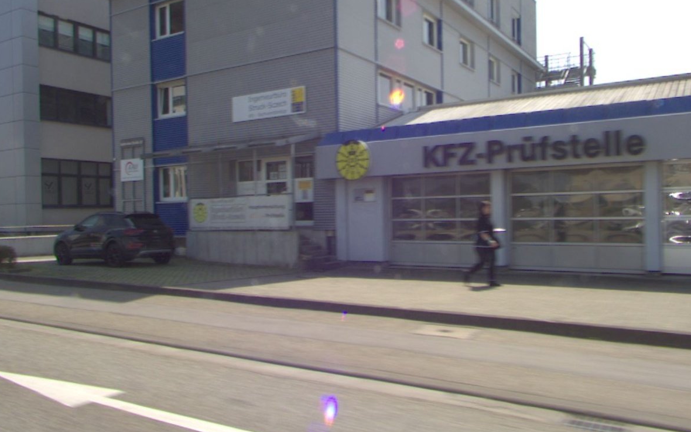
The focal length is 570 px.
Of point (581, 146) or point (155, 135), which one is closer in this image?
point (581, 146)

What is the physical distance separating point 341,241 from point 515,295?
7.61 m

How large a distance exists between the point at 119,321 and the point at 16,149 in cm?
2179

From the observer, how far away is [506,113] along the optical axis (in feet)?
56.2

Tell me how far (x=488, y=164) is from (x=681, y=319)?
7.03 meters

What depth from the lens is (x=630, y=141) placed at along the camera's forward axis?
12298mm

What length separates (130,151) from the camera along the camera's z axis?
2222 centimetres

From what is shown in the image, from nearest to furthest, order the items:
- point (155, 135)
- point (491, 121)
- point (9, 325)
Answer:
point (9, 325) → point (491, 121) → point (155, 135)

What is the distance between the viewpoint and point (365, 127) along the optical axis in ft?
60.0

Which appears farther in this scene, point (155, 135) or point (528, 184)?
point (528, 184)

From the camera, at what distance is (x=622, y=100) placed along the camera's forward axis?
1556cm

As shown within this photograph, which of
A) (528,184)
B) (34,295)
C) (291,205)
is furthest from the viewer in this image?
(528,184)

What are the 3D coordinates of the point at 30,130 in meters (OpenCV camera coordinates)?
(-14.06, -3.66, 25.98)

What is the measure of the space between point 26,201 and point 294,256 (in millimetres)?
16058

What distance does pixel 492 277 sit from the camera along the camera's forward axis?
11.6m

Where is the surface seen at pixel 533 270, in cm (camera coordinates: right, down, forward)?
(476, 134, 1445)

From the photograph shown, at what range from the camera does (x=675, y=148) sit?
12.0 m

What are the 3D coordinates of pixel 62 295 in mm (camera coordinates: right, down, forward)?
(-5111, 1391, 10505)

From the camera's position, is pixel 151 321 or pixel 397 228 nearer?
pixel 151 321

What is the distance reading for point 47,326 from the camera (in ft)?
27.3

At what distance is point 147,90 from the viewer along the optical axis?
851 inches

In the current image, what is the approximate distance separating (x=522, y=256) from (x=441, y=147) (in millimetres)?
3410

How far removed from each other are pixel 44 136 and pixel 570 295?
25071mm
